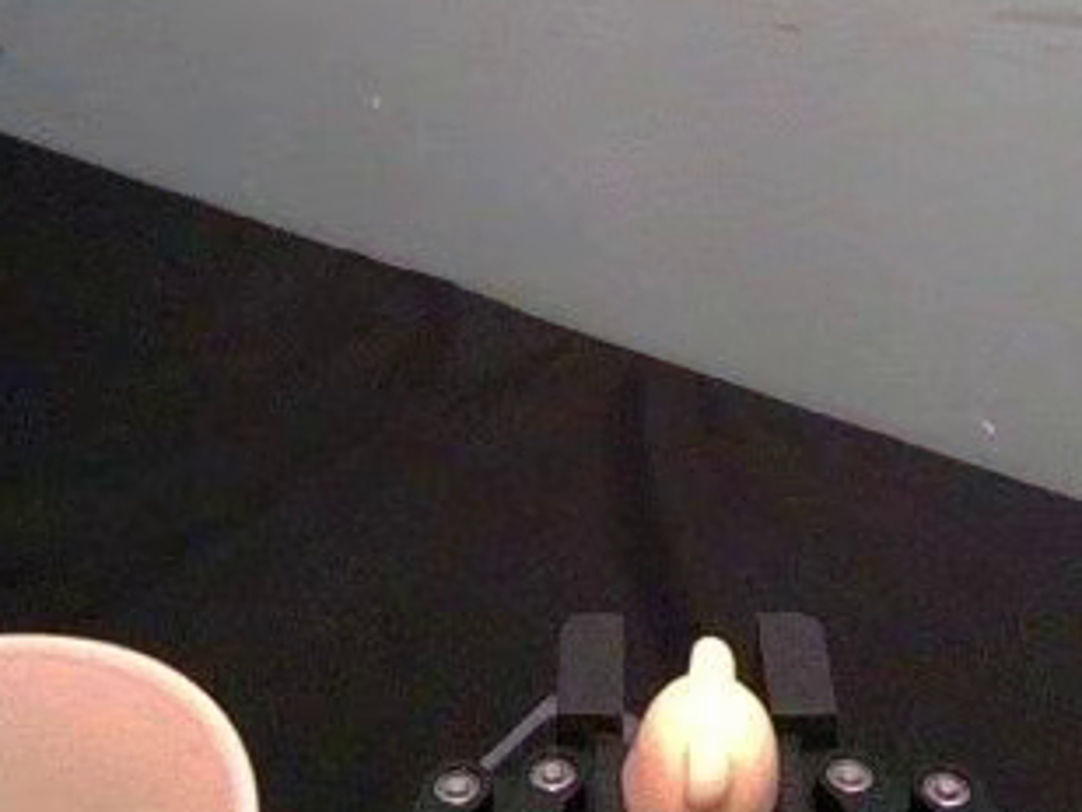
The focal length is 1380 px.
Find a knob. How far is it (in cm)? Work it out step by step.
Location: (698, 747)
Endpoints: (628, 759), (779, 759)
Span in pixels = 779 - 628 = 151 px
Real span: about 1.5 cm
Distance = focal length * real span / span in pixels = 1380 * 1.5 / 151 = 13.7 cm
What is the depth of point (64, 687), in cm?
29.4
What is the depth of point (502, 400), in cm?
51.5
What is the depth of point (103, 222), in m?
0.68
